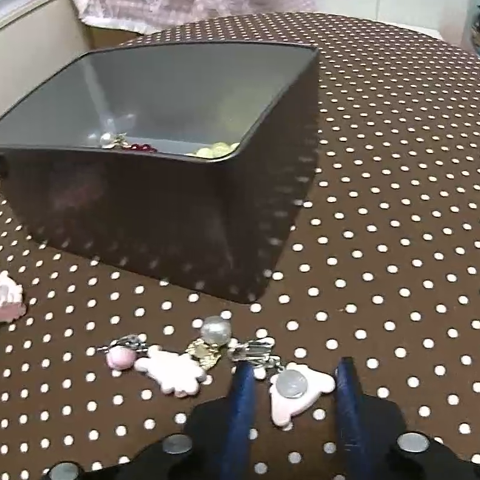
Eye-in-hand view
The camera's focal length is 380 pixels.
- With respect to the image's vertical axis, is the white bear charm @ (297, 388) displaced down or up from the box @ (182, 218)?
= down
- The box @ (182, 218) is where the white bear charm has to end up. Which way does it move, left or right?
= left
- Quick one: the white bear charm narrower than 3.4 cm? Reply YES or NO.
= YES
